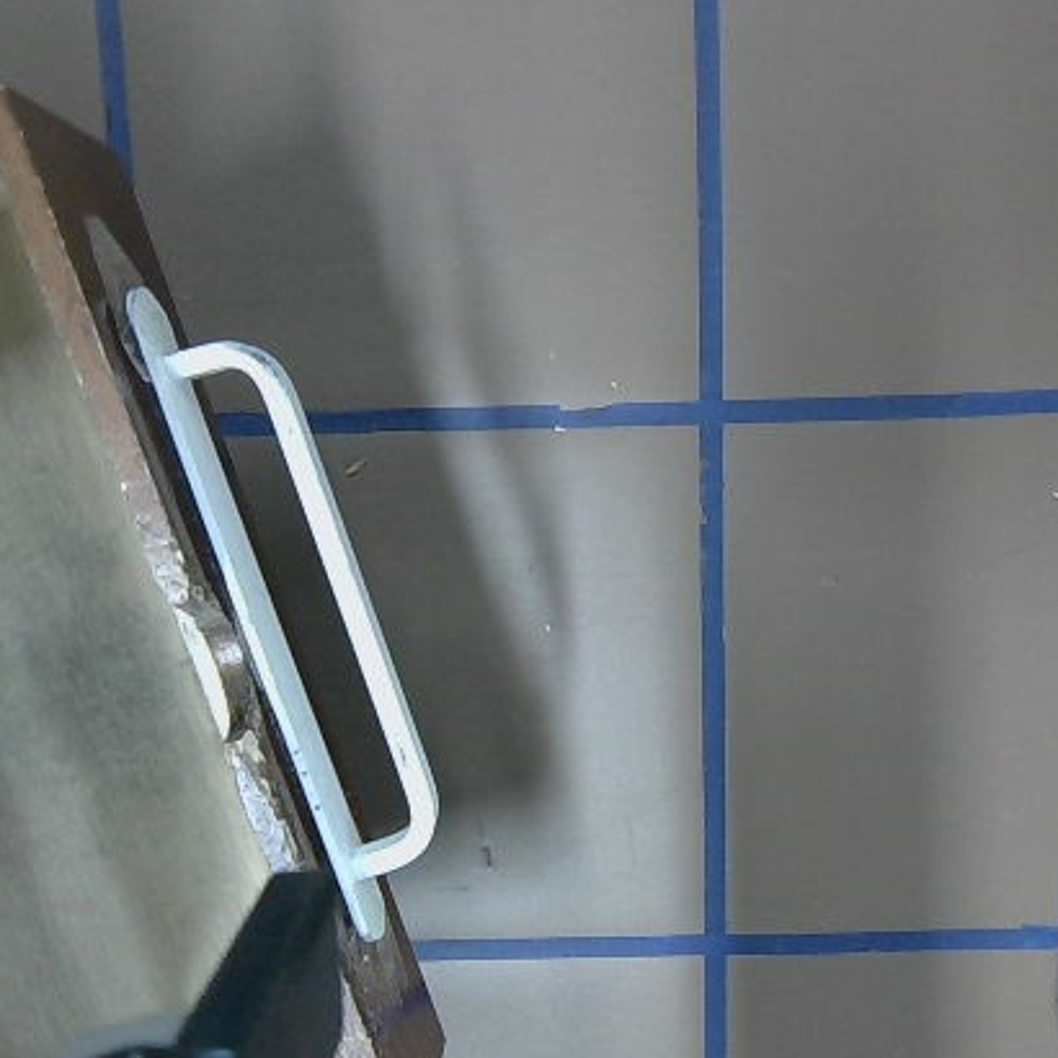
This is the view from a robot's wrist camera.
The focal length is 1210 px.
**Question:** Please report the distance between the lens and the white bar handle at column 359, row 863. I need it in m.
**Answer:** 0.385 metres

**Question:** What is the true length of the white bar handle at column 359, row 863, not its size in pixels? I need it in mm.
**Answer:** 174 millimetres

